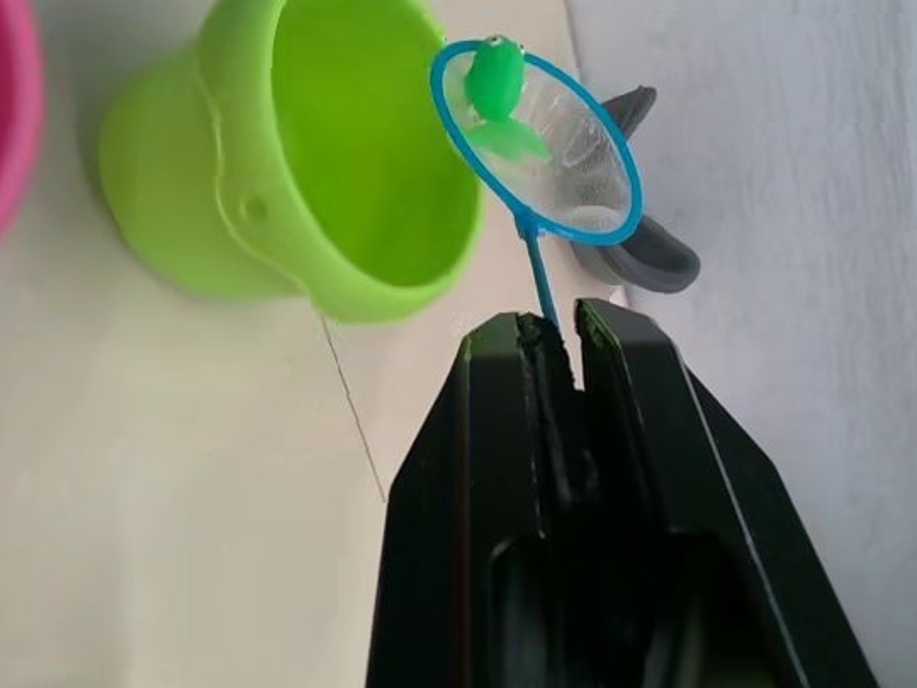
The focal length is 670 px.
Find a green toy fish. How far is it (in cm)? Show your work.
Position in the image: (495, 78)
Edges: (482, 45), (512, 160)
Size in the image = √((512 − 482)² + (160 − 45)²) = 119 px
Physical size ≈ 3.4 cm
Distance = focal length × physical size ÷ size in the image = 670 × 3.4 ÷ 119 = 19.1 cm
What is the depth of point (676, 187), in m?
0.57
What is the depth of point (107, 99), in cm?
21.9
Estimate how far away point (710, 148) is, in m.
0.55
